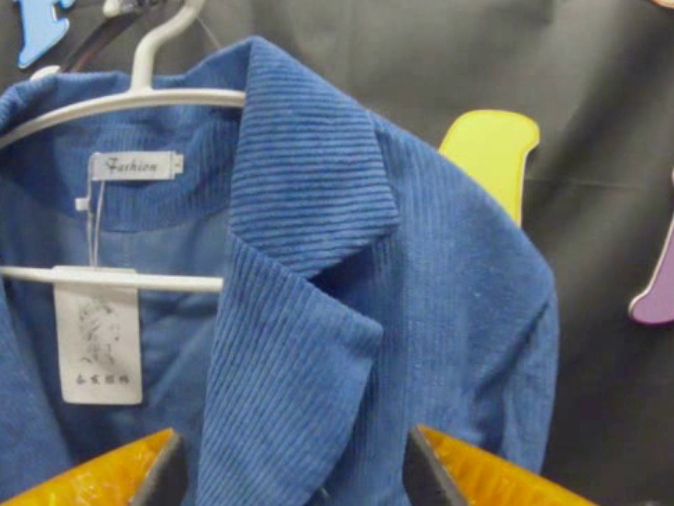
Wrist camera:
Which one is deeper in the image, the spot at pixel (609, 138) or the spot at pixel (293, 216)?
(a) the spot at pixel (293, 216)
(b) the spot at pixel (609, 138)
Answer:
b
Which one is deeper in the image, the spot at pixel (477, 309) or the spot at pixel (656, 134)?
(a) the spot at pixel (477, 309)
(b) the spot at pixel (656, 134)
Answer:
b
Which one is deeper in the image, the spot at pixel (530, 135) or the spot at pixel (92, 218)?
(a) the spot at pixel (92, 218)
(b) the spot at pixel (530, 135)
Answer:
b
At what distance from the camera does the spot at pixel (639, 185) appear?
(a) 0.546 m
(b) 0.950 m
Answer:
a
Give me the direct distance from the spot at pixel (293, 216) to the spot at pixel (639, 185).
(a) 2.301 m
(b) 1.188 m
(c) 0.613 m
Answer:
c
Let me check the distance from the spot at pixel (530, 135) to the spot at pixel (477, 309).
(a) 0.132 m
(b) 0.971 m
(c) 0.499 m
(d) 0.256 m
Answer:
c
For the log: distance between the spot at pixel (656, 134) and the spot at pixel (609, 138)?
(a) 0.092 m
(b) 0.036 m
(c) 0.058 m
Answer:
a
